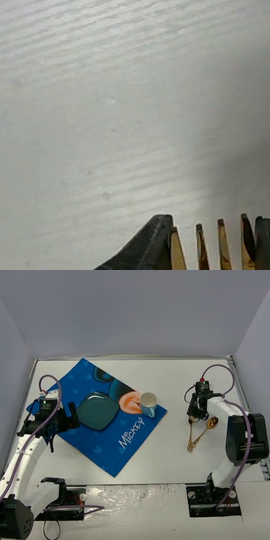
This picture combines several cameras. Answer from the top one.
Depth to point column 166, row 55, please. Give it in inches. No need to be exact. 6 inches
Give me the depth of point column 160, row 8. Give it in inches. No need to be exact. 6 inches
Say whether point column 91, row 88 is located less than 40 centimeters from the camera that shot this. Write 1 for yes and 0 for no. 1
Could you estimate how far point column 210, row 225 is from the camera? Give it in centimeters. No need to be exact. 18 centimeters
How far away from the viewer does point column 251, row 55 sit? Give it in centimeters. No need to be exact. 16 centimeters
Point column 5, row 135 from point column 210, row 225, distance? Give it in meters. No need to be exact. 0.08 meters
